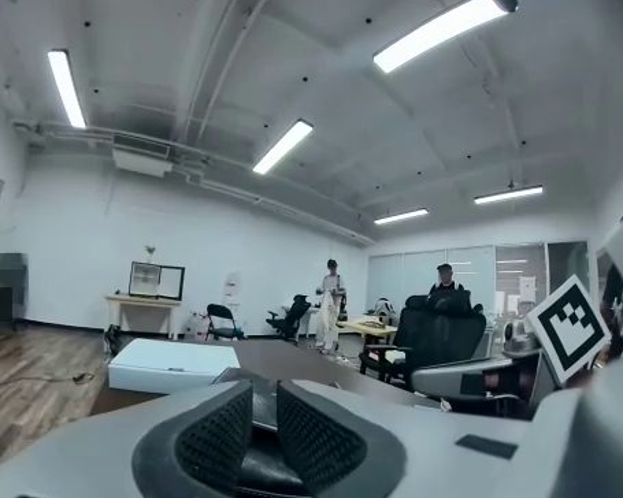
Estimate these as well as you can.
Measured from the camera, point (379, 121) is 3.124 meters away.
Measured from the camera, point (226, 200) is 3.917 meters away.
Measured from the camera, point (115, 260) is 2.456 meters away.
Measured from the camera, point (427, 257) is 5.058 meters away.
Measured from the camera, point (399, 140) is 3.514 meters away.
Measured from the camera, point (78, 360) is 1.129 meters away.
